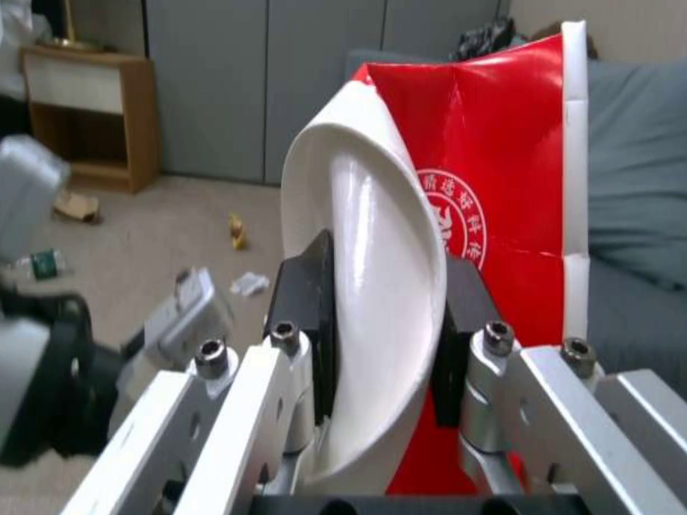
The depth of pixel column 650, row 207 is 75.6 centimetres.
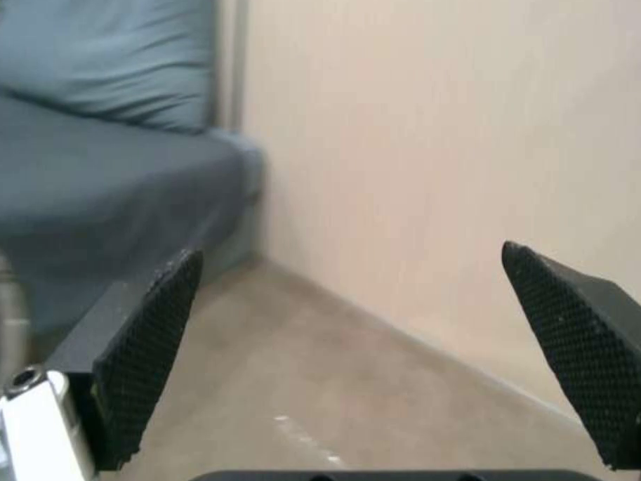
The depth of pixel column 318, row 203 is 104.0 centimetres.
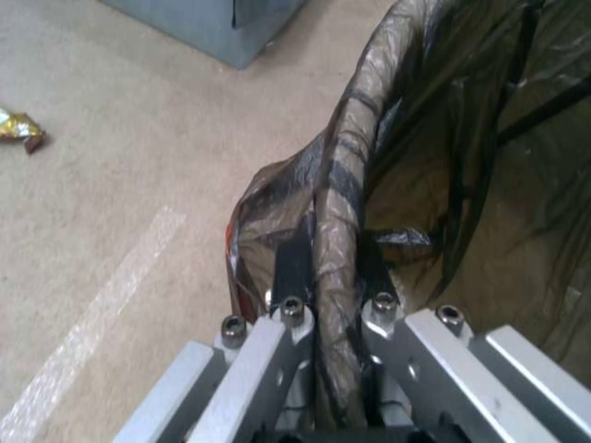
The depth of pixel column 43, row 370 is 36.3 centimetres.
